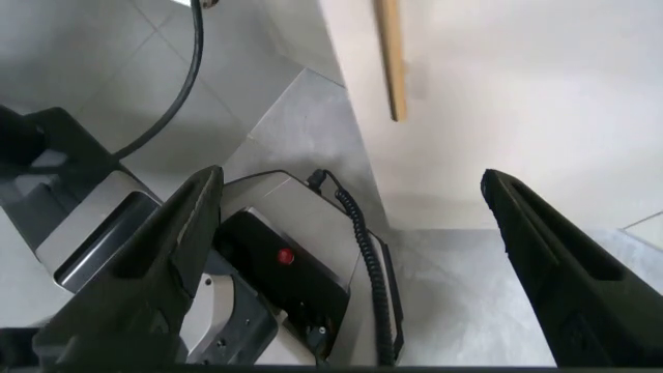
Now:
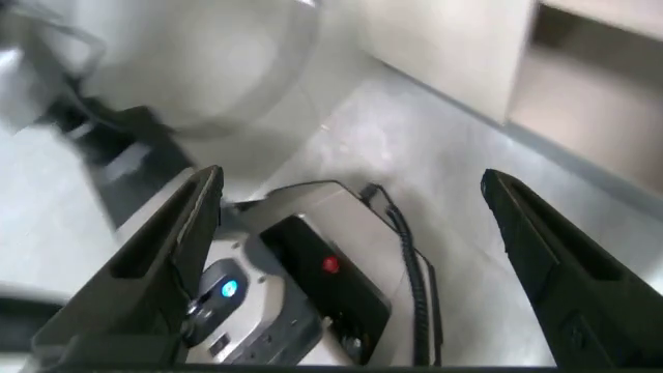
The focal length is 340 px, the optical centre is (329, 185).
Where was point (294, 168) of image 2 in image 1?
[237, 162]
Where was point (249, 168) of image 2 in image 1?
[188, 167]
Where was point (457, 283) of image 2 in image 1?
[409, 256]
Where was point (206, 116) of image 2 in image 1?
[130, 117]
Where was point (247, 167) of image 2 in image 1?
[185, 167]
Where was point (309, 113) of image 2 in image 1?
[245, 104]
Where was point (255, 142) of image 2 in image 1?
[191, 139]
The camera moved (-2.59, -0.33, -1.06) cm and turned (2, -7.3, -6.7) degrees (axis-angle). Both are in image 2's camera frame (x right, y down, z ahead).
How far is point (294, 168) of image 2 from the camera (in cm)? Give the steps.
Same point in image 1: (237, 162)
Lens distortion: small
Without the rotation = (237, 162) rotated by (-2, 7.3, 6.7) degrees = (285, 167)
Disparity in x = 285 − 294 = -9 px, too small to triangulate
Depth ≈ 97.1 cm
